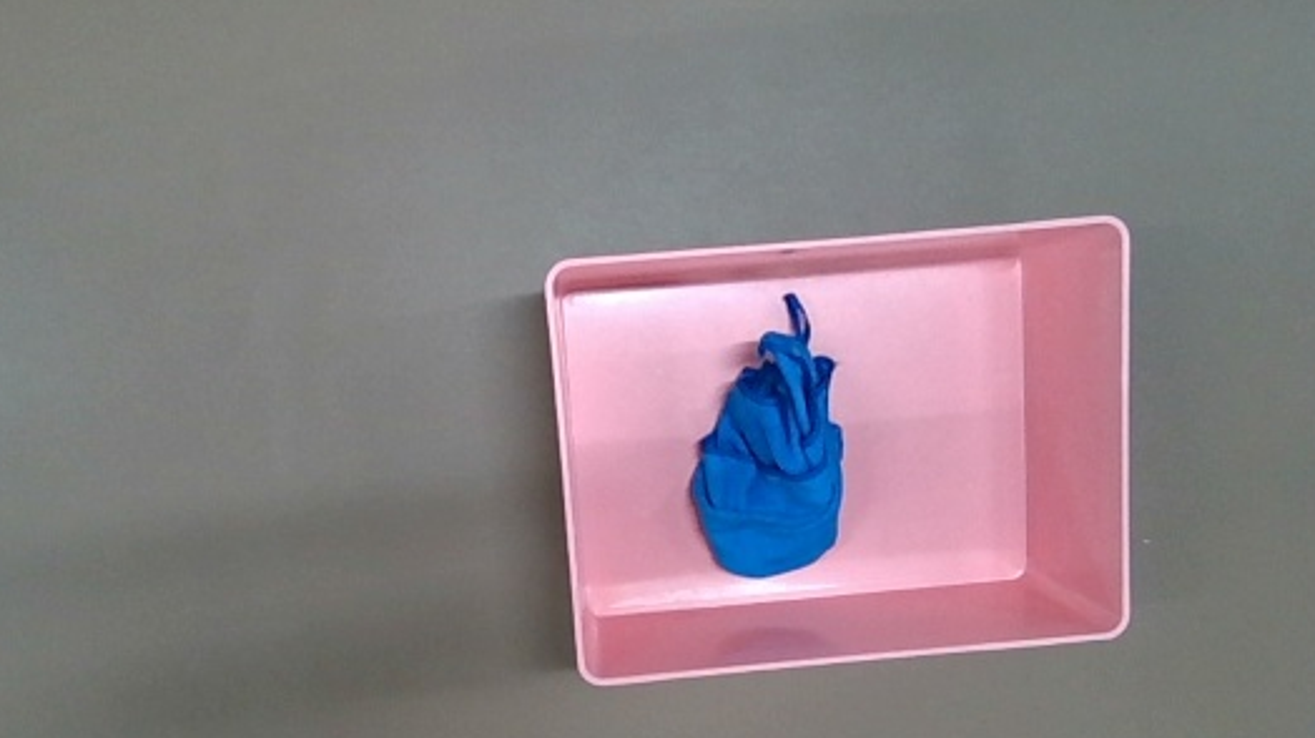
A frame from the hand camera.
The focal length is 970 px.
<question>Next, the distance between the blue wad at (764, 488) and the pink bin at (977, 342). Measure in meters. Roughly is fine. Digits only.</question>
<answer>0.17</answer>
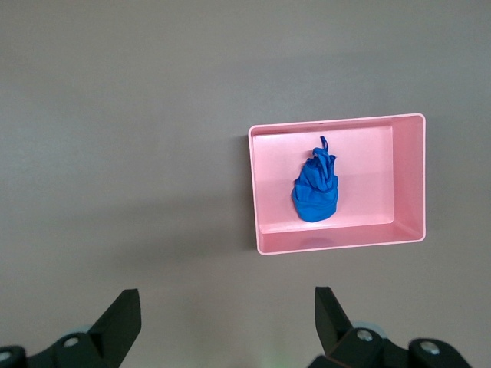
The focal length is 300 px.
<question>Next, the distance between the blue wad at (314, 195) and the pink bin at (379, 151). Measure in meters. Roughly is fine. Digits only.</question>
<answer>0.17</answer>
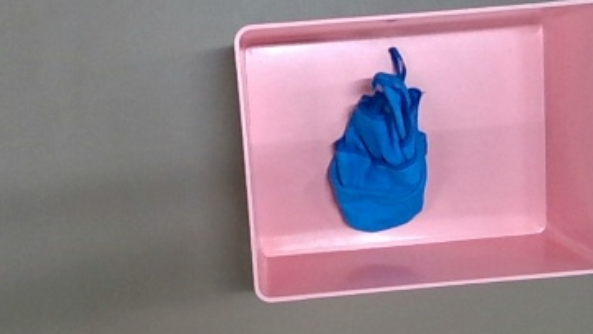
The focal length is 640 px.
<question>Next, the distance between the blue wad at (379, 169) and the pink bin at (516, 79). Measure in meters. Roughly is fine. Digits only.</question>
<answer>0.17</answer>
